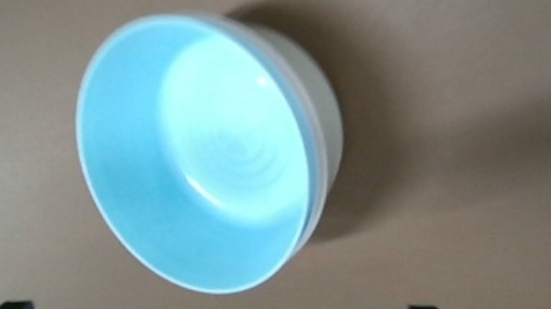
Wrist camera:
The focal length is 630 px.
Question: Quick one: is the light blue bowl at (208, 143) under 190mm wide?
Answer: Yes

